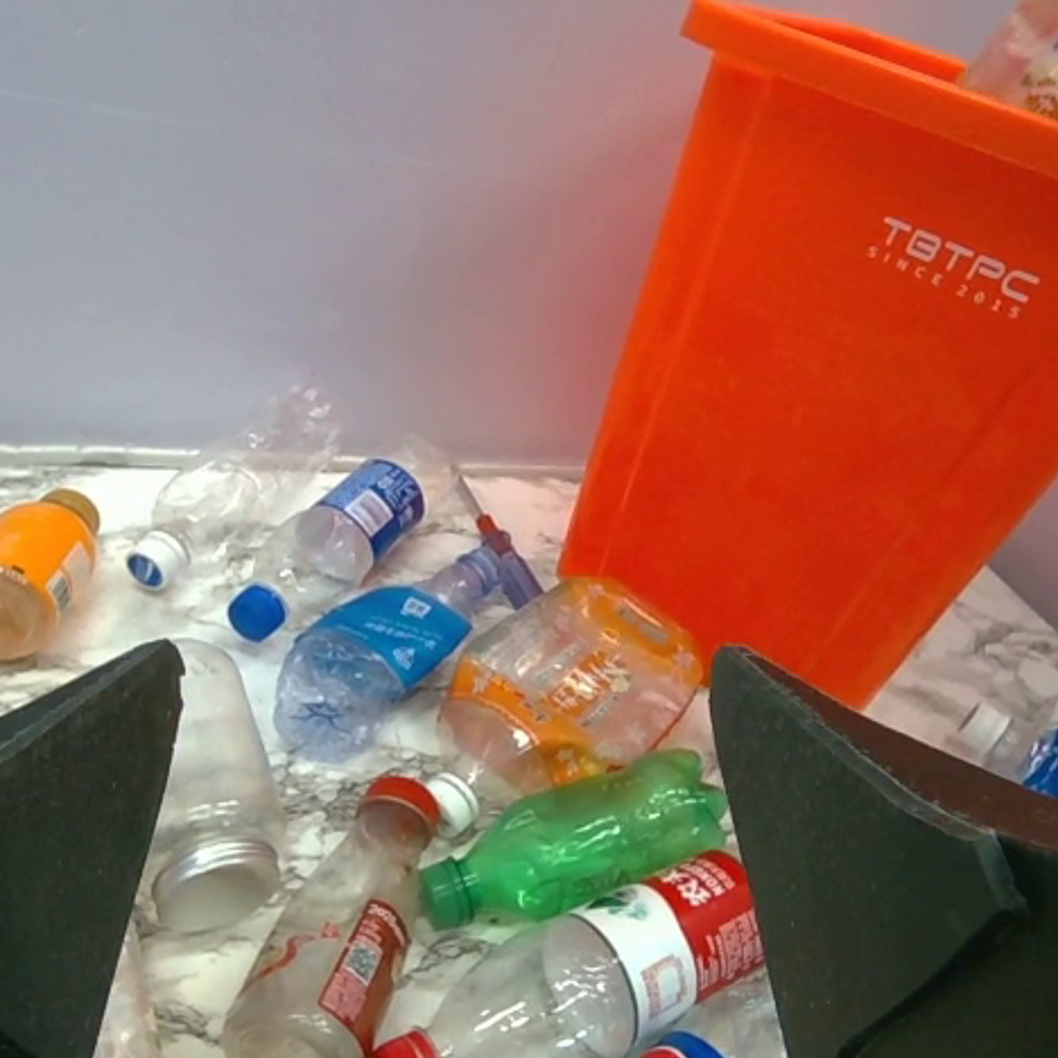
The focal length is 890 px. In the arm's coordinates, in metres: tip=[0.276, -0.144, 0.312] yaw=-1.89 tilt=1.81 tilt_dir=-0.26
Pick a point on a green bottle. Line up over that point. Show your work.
Green bottle: at (575, 842)
Where the gripper would land: below the picture
Gap right in the picture ≈ 0.114 m
Gap up in the picture ≈ 0.158 m
Picture right, in the arm's axes = (cos(yaw), sin(yaw)) = (cos(-1.89), sin(-1.89)) = (-0.314, -0.949)
Picture up, in the arm's axes = (-sin(yaw), cos(yaw)) = (0.949, -0.314)
Move = gap right × picture right + gap up × picture up = 0.114 × (-0.314, -0.949) + 0.158 × (0.949, -0.314) = (0.114, -0.158) m
Target = tip + move = (0.276, -0.144) + (0.114, -0.158) = (0.390, -0.302) m
Distance to move = √(0.114² + (-0.158)²) = 0.195 m
Lined up before moving (within 0.02 m)? 0.195 ≥ 0.02, so no
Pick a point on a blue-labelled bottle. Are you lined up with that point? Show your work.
Blue-labelled bottle: at (365, 656)
Where the gripper would land: below the picture
Gap right in the picture ≈ -0.001 m
Gap up in the picture ≈ 0.260 m
Picture right, in the arm's axes = (cos(yaw), sin(yaw)) = (cos(-1.89), sin(-1.89)) = (-0.314, -0.949)
Picture up, in the arm's axes = (-sin(yaw), cos(yaw)) = (0.949, -0.314)
Move = gap right × picture right + gap up × picture up = -0.001 × (-0.314, -0.949) + 0.260 × (0.949, -0.314) = (0.247, -0.081) m
Target = tip + move = (0.276, -0.144) + (0.247, -0.081) = (0.523, -0.225) m
Distance to move = √(0.247² + (-0.081)²) = 0.260 m
Lined up (within 0.02 m)? 0.260 ≥ 0.02, so no
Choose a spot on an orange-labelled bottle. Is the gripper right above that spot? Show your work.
Orange-labelled bottle: at (7, 588)
Where the gripper would land: below the picture
Gap right in the picture ≈ -0.190 m
Gap up in the picture ≈ 0.252 m
Picture right, in the arm's axes = (cos(yaw), sin(yaw)) = (cos(-1.89), sin(-1.89)) = (-0.314, -0.949)
Picture up, in the arm's axes = (-sin(yaw), cos(yaw)) = (0.949, -0.314)
Move = gap right × picture right + gap up × picture up = -0.190 × (-0.314, -0.949) + 0.252 × (0.949, -0.314) = (0.299, 0.101) m
Target = tip + move = (0.276, -0.144) + (0.299, 0.101) = (0.575, -0.043) m
Distance to move = √(0.299² + 0.101²) = 0.316 m
Lined up (within 0.02 m)? 0.316 ≥ 0.02, so no
